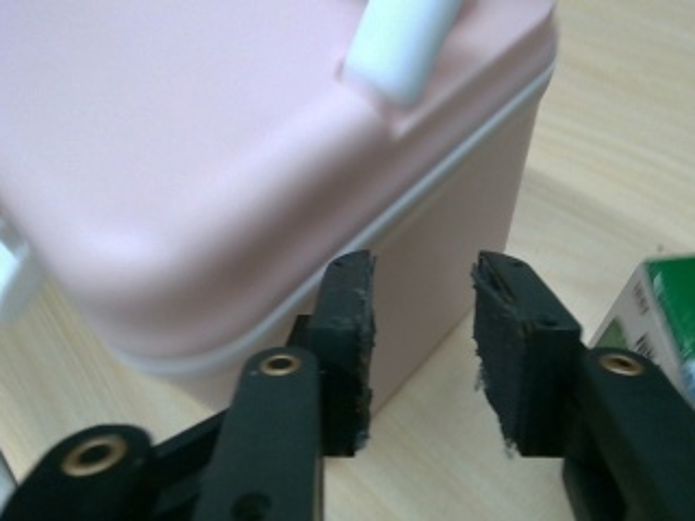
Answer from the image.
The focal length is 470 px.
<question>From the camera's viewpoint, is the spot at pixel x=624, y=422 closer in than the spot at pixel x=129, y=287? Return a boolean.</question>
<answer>true</answer>
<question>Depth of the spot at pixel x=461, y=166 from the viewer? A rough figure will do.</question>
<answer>134 millimetres</answer>
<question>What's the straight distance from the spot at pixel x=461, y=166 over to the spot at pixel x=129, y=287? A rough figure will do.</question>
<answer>90 millimetres</answer>
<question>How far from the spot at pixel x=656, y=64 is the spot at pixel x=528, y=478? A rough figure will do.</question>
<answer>309 millimetres</answer>
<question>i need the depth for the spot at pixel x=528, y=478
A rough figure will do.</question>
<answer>192 millimetres</answer>
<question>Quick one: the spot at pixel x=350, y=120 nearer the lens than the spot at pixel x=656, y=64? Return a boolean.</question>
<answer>true</answer>
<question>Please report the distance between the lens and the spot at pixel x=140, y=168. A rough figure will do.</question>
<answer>111 millimetres</answer>
